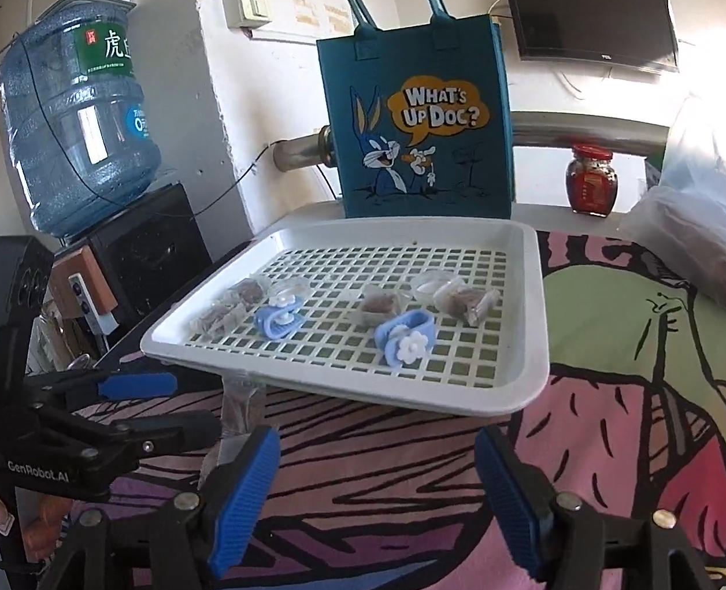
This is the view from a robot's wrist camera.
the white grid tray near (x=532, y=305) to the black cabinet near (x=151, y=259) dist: 52.7cm
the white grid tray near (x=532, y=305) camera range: 20.8cm
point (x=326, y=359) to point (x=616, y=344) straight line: 21.1cm
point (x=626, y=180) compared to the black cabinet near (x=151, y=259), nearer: the black cabinet near (x=151, y=259)
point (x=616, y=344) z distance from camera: 20.7cm
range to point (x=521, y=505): 6.9cm
